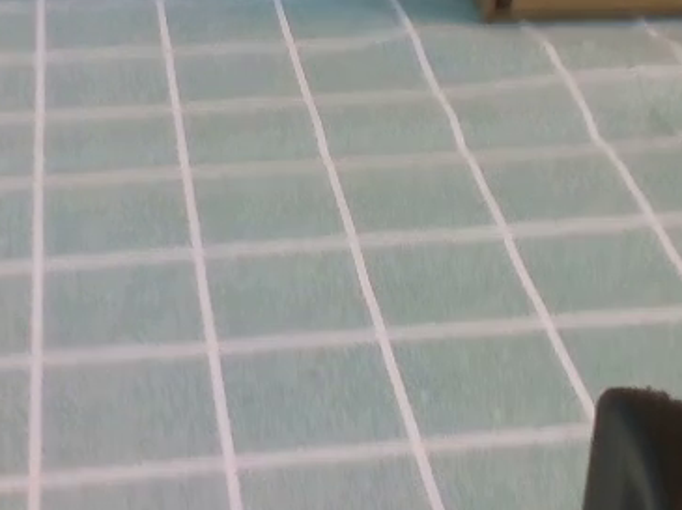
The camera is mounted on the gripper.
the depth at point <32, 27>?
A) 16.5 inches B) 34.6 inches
A
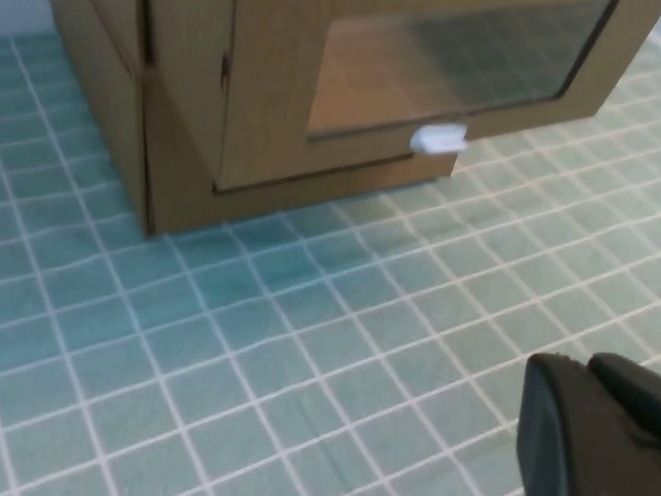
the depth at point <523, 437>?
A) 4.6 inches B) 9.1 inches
A
